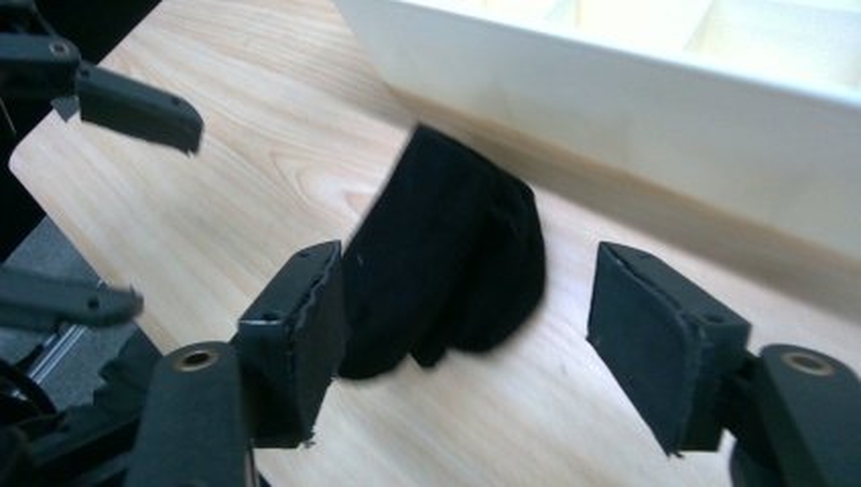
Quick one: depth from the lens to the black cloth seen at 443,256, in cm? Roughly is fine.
Approx. 19 cm.
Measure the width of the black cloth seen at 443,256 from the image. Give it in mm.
Approx. 85 mm.
